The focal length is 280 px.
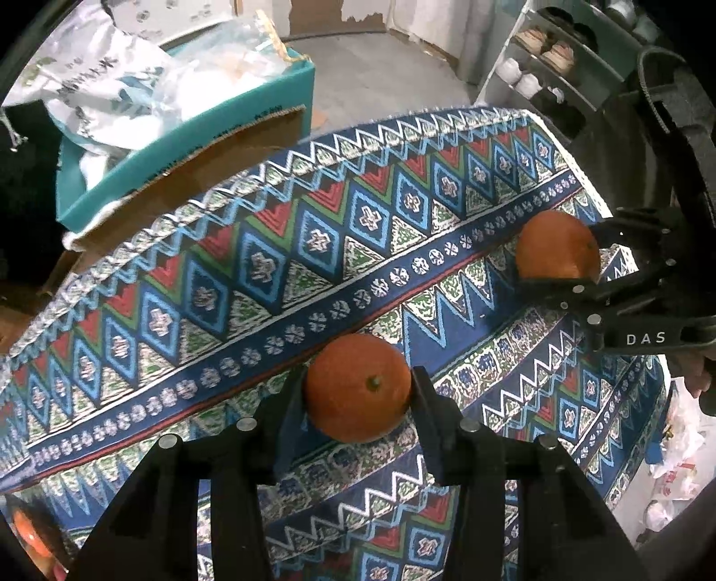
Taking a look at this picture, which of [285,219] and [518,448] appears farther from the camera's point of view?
[285,219]

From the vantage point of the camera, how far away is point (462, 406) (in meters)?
0.152

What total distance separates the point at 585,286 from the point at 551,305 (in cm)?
2.4

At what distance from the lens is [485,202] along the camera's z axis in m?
0.187

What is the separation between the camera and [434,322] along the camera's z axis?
0.533ft

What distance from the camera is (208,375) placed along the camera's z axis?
0.434 ft

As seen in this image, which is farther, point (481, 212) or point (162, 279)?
point (481, 212)

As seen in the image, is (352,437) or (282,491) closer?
(352,437)

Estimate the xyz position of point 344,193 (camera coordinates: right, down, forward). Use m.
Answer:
(-0.007, -0.066, 0.160)

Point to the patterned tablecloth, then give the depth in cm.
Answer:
[278,250], 14.6 cm

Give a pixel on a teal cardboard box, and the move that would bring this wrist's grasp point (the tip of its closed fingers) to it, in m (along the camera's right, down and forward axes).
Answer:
(195, 144), offset (-0.172, -0.203, 0.091)

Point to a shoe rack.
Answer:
(560, 58)

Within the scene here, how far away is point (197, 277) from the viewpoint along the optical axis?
0.433ft

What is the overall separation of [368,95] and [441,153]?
0.802 metres

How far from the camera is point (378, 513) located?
4.98 inches

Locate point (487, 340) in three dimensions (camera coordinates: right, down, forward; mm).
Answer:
(86, 26, 164)

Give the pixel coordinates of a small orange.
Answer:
[358,387]

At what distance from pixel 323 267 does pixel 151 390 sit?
0.421 feet

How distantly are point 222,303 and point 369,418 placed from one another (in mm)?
99

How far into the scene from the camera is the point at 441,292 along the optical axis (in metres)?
0.167

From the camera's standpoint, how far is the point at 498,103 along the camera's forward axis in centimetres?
73.3
